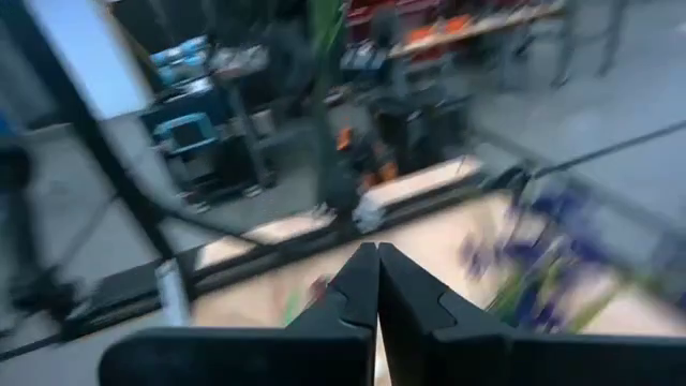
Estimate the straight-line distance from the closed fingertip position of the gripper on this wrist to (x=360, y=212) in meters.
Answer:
0.65

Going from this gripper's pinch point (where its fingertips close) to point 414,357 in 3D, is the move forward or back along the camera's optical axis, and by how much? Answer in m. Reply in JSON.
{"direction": "back", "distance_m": 0.043}

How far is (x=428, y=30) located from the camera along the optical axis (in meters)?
3.05

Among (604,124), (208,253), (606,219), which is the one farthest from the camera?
(604,124)

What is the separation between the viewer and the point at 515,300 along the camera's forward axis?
53.2 cm

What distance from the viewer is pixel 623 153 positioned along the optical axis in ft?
7.29

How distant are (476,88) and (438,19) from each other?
95.5cm

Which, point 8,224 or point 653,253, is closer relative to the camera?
point 8,224

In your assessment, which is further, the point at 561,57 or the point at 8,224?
the point at 561,57

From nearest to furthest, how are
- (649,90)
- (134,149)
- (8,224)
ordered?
(8,224), (649,90), (134,149)

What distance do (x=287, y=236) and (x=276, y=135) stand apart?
7.730ft

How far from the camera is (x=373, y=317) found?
0.202 ft

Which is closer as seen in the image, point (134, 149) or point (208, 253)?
point (208, 253)

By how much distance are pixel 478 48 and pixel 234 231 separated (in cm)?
456.7

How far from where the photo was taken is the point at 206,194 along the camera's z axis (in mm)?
2826

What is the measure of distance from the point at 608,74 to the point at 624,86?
0.38 metres

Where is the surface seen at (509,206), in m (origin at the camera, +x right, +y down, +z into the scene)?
(0.355, 0.024, 0.744)

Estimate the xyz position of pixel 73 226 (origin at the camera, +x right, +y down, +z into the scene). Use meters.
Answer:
(-2.417, 0.280, 3.050)

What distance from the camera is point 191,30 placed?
148.21 inches

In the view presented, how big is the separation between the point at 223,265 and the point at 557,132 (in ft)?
8.98

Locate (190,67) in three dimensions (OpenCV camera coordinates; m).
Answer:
(-1.075, -0.890, 2.391)

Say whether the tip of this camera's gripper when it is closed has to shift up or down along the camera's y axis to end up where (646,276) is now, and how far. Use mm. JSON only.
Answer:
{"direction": "down", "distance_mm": 104}

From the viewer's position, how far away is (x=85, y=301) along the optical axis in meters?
0.71

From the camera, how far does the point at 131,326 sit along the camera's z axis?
69.2 centimetres

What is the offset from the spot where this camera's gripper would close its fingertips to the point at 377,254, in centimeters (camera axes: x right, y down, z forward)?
(-0.2, -0.3, -1.6)

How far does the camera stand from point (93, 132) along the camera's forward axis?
53.8 cm

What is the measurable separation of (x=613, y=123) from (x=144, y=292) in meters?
3.12
